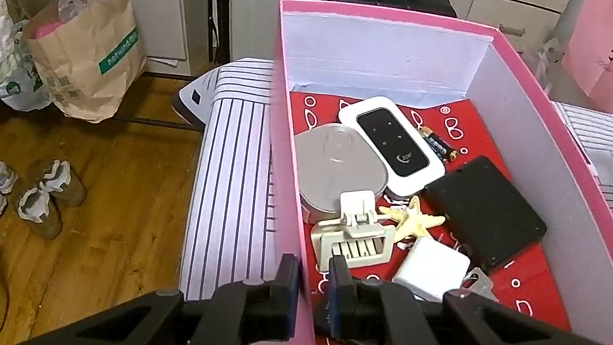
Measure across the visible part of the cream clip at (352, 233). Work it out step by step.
Physical size ≈ 5.2 cm
Opposite edges: (347, 192), (357, 267)
Size in pixels = √((357 − 347)² + (267 − 192)²) = 76 px
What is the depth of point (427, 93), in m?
0.381
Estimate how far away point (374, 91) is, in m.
0.373
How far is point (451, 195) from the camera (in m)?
0.290
